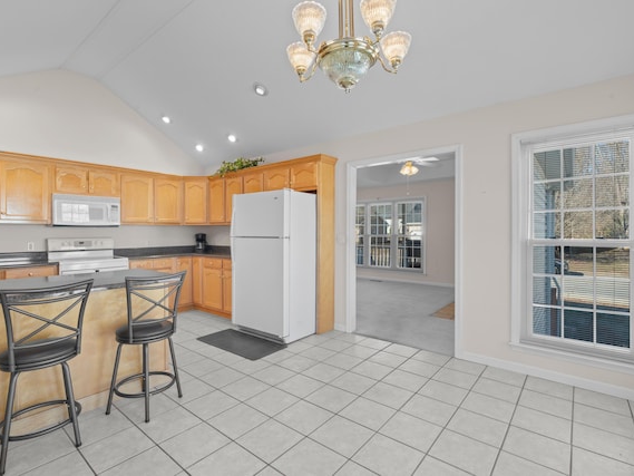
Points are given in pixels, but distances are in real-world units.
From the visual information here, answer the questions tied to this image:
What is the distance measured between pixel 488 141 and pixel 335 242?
206 centimetres

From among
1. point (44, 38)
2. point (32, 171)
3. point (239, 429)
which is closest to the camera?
point (239, 429)

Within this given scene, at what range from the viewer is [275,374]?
121 inches

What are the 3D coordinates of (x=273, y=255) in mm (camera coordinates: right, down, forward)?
(-512, 210, 3934)

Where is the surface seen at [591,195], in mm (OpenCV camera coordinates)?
(2317, -357, 2931)

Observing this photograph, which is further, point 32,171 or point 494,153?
point 32,171

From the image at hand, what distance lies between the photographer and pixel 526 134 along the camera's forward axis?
308cm

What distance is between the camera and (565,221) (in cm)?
305

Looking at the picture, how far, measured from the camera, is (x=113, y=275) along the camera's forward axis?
2.76m

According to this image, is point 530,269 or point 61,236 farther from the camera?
point 61,236

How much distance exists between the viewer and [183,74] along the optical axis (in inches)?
160

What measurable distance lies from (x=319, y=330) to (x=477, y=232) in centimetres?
217

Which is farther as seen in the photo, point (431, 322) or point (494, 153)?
point (431, 322)

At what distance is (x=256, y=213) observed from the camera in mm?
4105

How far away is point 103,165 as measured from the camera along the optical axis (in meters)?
4.75

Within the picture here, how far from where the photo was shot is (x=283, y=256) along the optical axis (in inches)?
151

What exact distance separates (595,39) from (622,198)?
124cm

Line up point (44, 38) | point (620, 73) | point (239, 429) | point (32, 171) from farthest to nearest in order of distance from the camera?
point (32, 171) → point (44, 38) → point (620, 73) → point (239, 429)

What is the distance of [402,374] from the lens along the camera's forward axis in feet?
10.2

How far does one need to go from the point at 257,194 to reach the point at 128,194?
7.47ft

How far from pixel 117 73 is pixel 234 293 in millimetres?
3398

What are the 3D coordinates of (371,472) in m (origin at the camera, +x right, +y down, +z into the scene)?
(0.29, 1.27, 1.85)

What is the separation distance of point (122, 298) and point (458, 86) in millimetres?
3422
